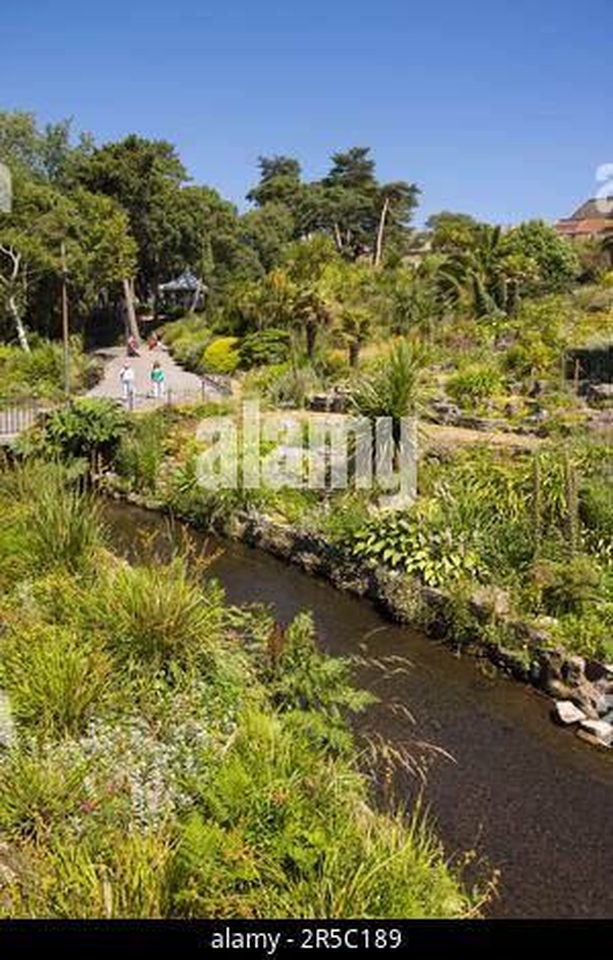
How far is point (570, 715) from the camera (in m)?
6.988
